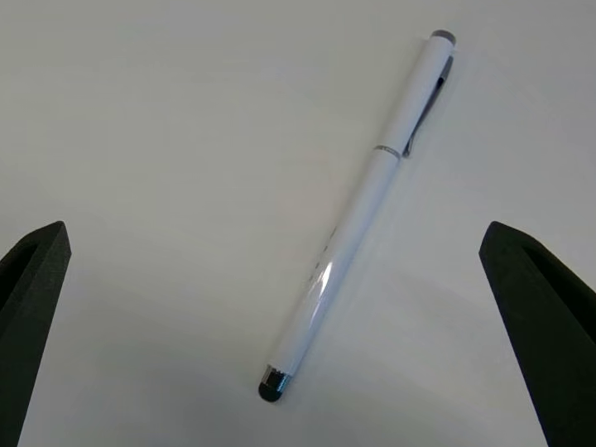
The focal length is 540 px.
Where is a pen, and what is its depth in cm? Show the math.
Position in the image: (347, 242)
Opposite edges: (266, 399), (450, 33)
Span in pixels = √((450 − 266)² + (399 − 33)²) = 410 px
Physical span ≈ 15.5 cm
Distance from the camera = focal length × physical span ÷ span in pixels = 540 × 15.5 ÷ 410 = 20.4 cm
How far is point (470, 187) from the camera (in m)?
0.19
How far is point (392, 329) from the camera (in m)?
0.19
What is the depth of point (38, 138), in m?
0.23
